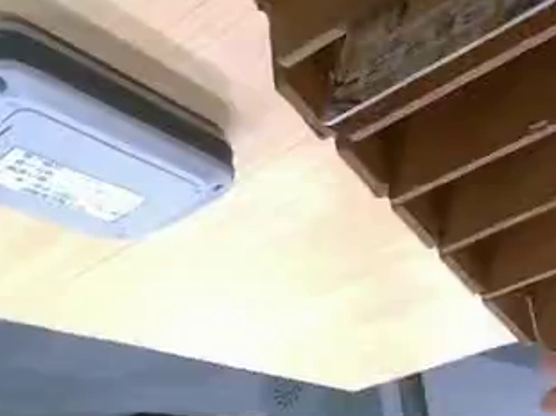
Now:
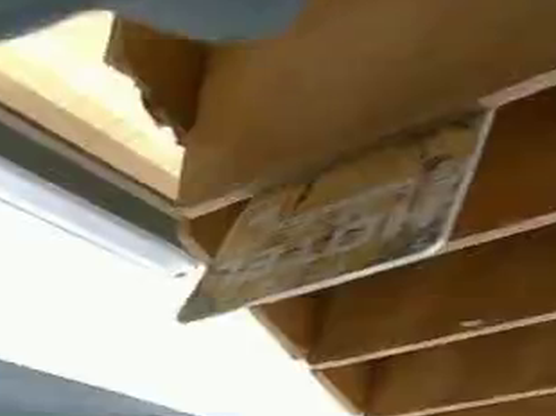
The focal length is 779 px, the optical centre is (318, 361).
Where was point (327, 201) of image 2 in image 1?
[430, 7]
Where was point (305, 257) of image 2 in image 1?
[434, 42]
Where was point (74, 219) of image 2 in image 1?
[125, 137]
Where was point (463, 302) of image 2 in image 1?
[530, 107]
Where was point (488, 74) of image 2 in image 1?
out of view
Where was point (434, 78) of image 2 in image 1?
out of view
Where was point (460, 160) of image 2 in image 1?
out of view
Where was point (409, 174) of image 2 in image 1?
out of view
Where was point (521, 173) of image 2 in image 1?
out of view
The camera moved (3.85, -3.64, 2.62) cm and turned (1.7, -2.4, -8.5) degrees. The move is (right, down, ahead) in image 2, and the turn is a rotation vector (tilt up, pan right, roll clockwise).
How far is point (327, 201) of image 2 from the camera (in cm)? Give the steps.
Same point in image 1: (430, 7)
Lens distortion: small
With the camera's turn undone = (430, 7) rotated by (-1.7, 2.4, 8.5) degrees = (511, 54)
Parallax in x = 511 - 327 = 184 px
Pixels from centre = 511 - 318 = 193 px
Depth = (focal length · move right - pixels from centre · move ahead) / parallax = (779 · 3.85 - 193 · 2.62) / 184 = (2999.15 - 505.66) / 184 = 2493.49 / 184 = 13.6 cm
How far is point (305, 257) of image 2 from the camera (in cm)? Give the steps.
Same point in image 1: (434, 42)
Lens distortion: small
With the camera's turn undone = (434, 42) rotated by (-1.7, 2.4, 8.5) degrees = (510, 89)
Parallax in x = 510 - 305 = 205 px
Pixels from centre = 510 - 318 = 192 px
Depth = (focal length · move right - pixels from centre · move ahead) / parallax = (779 · 3.85 - 192 · 2.62) / 205 = (2999.15 - 503.04) / 205 = 2496.11 / 205 = 12.2 cm
